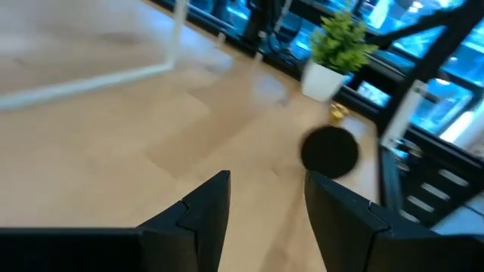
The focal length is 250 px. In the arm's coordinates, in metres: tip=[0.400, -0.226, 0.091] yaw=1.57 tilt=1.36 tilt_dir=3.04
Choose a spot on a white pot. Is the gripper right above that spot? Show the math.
White pot: at (321, 81)
Going straight down, the gripper lands: below the picture
Gap right in the picture ≈ 0.169 m
Gap up in the picture ≈ 0.380 m
Picture right, in the arm's axes = (cos(yaw), sin(yaw)) = (cos(1.57), sin(1.57)) = (0.001, 1.000)
Picture up, in the arm's axes = (-sin(yaw), cos(yaw)) = (-1.000, 0.001)
Move = gap right × picture right + gap up × picture up = 0.169 × (0.001, 1.000) + 0.380 × (-1.000, 0.001) = (-0.380, 0.169) m
New position = tip + move = (0.400, -0.226) + (-0.380, 0.169) = (0.020, -0.057) m
Length of the move = √((-0.380)² + 0.169²) = 0.416 m
Lined up (within 0.02 m)? 0.416 ≥ 0.02, so no
